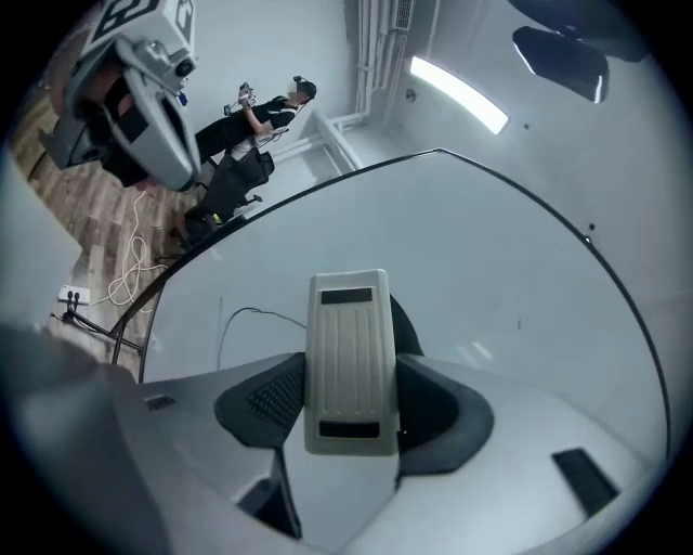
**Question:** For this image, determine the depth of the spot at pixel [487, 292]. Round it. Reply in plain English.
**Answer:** The distance between the lens and the spot at pixel [487, 292] is 14cm.

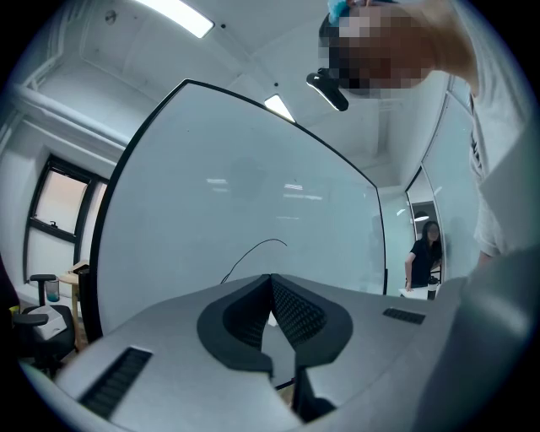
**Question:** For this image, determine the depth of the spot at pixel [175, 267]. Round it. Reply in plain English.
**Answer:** The distance between the lens and the spot at pixel [175, 267] is 18cm.

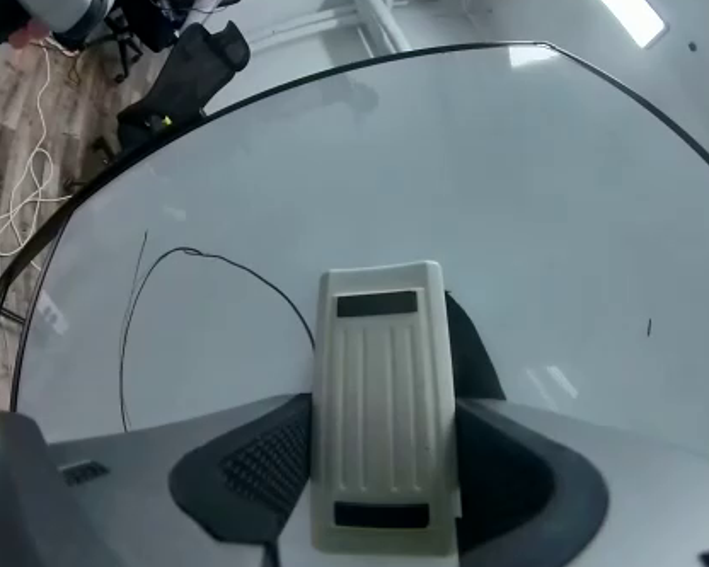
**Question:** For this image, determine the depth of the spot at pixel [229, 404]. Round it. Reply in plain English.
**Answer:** The distance between the lens and the spot at pixel [229, 404] is 12cm.

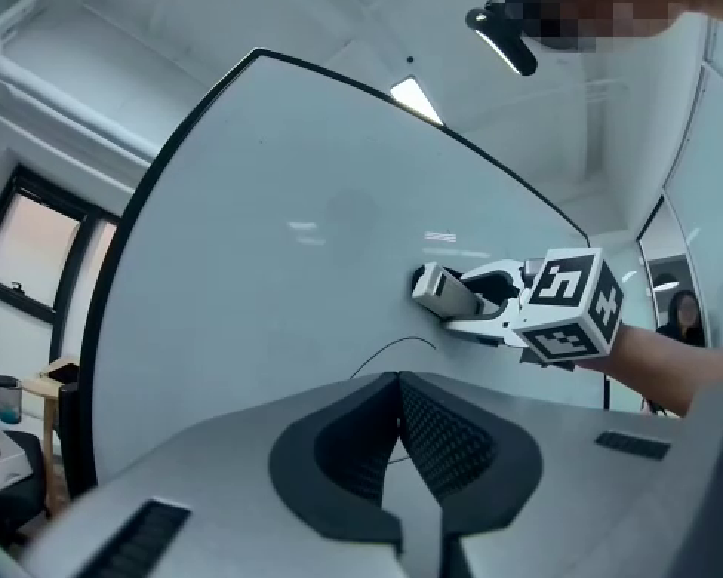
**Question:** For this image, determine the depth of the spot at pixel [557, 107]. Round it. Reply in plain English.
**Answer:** The distance between the lens and the spot at pixel [557, 107] is 118cm.

